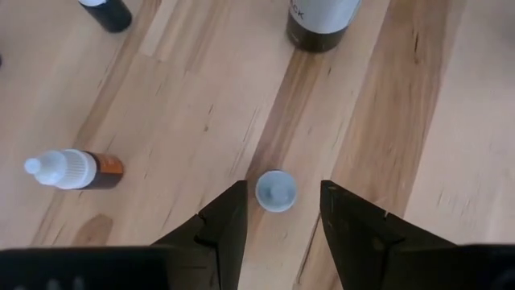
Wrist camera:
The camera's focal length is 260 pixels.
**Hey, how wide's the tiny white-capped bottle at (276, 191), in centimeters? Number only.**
1.7

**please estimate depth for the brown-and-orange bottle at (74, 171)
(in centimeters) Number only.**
11.2

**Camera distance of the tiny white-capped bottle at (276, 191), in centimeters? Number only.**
10.2

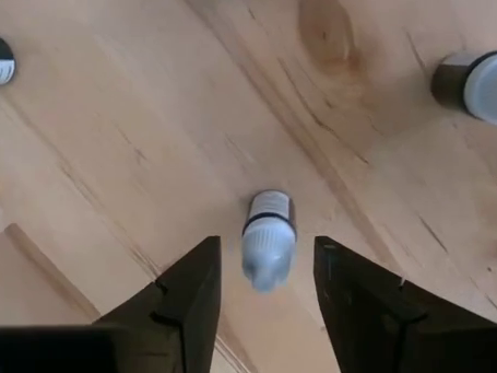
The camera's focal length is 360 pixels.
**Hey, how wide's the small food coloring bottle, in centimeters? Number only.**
1.7

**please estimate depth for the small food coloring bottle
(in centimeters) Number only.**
10.8

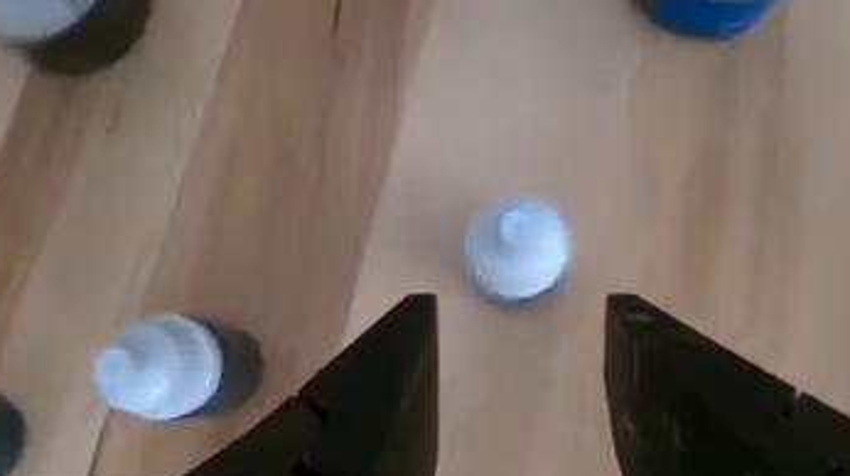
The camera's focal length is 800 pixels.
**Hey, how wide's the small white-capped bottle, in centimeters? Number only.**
1.7

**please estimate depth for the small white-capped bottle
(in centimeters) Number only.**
12.6

